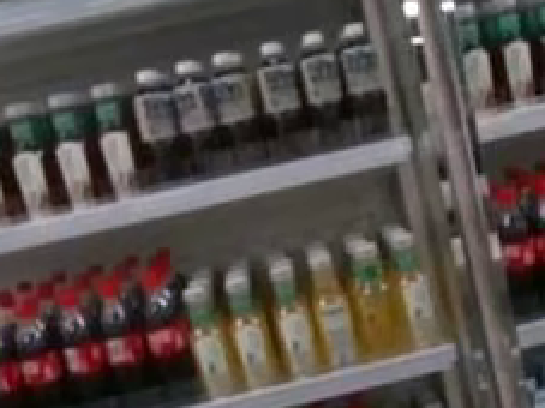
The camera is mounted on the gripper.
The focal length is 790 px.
Seen from the camera, of the spot at 78,164 and the spot at 351,176 the further one is the spot at 351,176.
The spot at 272,214 appears at a camera distance of 5.3 ft.
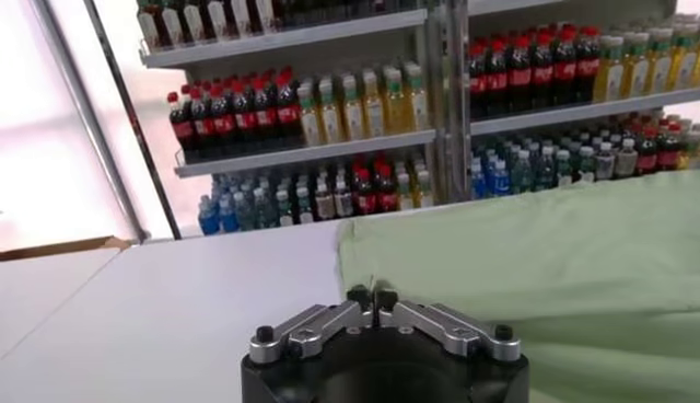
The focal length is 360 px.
Seen from the camera, of the spot at 645,204 and the spot at 322,218 the further one is the spot at 322,218.
The spot at 644,184 appears at a camera distance of 1.6 ft.
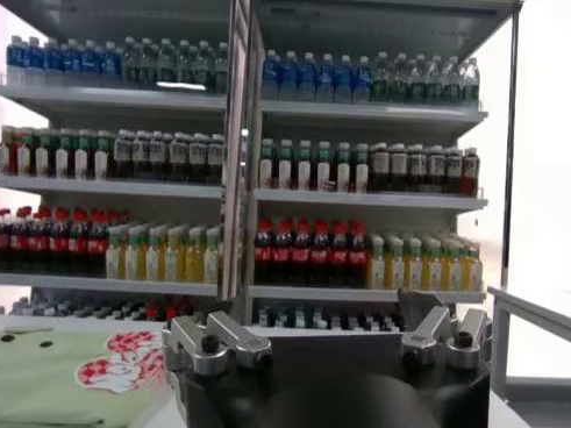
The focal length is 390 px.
Seen from the camera, of the spot at 90,98 and the spot at 564,57 the further one is the spot at 564,57.
The spot at 87,142 appears at a camera distance of 4.9 ft.
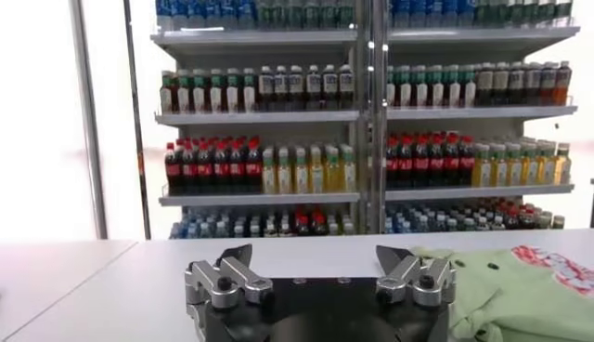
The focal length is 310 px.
Seen from the camera, of the spot at 278,65 and the spot at 129,116 the further one is the spot at 129,116.
The spot at 418,41 appears at a camera distance of 4.4 ft.
